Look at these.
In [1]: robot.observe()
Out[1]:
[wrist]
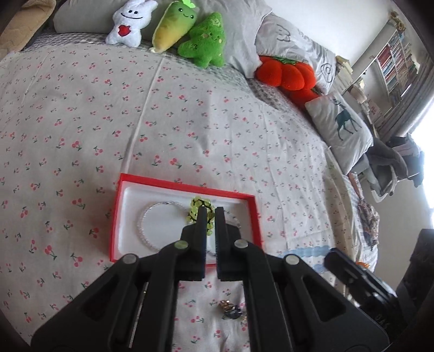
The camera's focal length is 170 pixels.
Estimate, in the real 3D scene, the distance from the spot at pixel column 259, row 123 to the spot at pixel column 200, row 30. About 346 mm, straight-line.
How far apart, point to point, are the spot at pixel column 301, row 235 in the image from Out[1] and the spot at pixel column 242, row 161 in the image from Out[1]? That's roughly 214 mm.
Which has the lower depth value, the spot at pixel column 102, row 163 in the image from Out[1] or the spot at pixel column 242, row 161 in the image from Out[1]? Looks like the spot at pixel column 102, row 163 in the image from Out[1].
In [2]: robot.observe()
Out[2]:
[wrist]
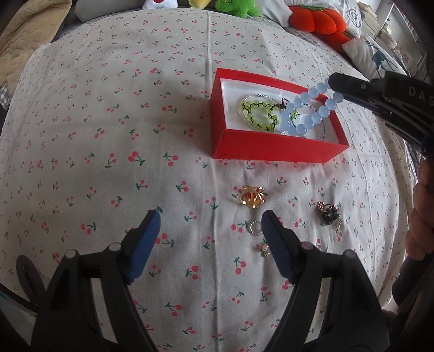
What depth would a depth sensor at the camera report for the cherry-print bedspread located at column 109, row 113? 178 mm.
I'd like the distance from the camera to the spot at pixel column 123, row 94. I'd estimate 193 mm.
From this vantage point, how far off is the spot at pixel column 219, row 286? That's 129 mm.
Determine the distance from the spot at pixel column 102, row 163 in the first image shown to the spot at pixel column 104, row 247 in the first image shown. Roughly 112 mm in a straight line.
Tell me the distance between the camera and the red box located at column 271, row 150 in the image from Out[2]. Somewhere near 171 mm.
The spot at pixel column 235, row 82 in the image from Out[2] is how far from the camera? It's about 181 mm away.
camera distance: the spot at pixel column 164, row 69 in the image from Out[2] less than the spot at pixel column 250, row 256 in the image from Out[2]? Nope.
